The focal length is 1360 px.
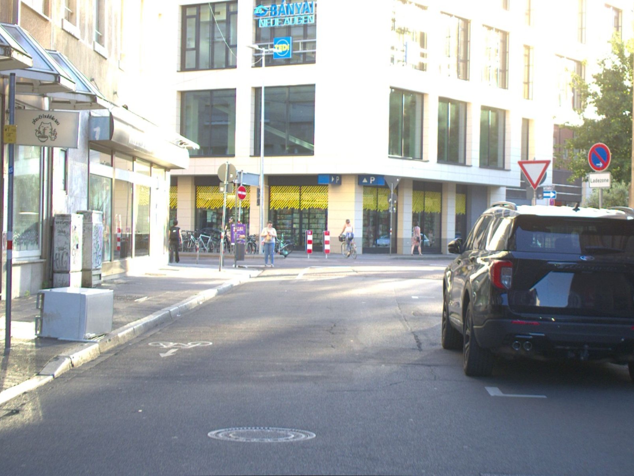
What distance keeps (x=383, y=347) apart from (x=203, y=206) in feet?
179

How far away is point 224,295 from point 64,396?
15761 mm

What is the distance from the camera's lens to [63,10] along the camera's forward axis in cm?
2541

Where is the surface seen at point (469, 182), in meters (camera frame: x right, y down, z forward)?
(8.31, -2.98, 74.01)

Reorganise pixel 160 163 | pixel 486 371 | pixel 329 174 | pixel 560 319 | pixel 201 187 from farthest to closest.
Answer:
pixel 201 187 > pixel 329 174 > pixel 160 163 > pixel 486 371 > pixel 560 319

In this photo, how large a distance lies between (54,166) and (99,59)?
14.6ft

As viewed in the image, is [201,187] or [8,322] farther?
[201,187]

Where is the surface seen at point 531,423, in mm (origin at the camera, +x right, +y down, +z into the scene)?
(1669, 1433, 10609)

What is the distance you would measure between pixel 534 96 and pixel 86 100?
55.0 metres

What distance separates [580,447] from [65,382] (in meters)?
5.49

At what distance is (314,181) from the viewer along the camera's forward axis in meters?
67.3

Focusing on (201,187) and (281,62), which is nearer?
(281,62)

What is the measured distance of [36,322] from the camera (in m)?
17.8

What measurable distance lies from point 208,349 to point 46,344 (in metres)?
2.02

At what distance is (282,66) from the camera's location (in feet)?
217

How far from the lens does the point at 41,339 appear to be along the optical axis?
622 inches

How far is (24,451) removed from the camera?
9.09m

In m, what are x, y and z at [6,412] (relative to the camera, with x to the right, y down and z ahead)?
(-2.51, 1.40, 10.93)

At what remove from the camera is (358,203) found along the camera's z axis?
65486 millimetres

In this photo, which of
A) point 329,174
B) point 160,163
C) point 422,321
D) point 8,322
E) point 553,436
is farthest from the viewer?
point 329,174

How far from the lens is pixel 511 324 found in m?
12.7

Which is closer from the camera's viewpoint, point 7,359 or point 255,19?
point 7,359

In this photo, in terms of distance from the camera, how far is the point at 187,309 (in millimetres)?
22835
